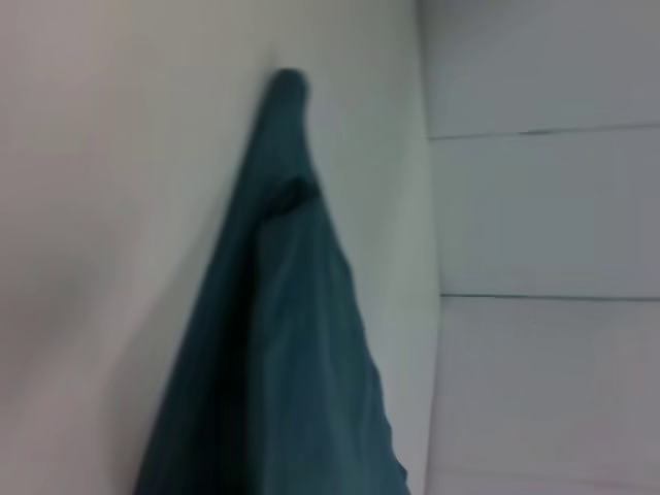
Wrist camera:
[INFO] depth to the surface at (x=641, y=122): 36.7in
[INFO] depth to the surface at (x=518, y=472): 38.8in
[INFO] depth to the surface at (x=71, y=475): 6.5in
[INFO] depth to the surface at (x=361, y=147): 21.0in
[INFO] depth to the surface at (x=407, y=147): 32.0in
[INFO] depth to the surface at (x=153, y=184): 8.1in
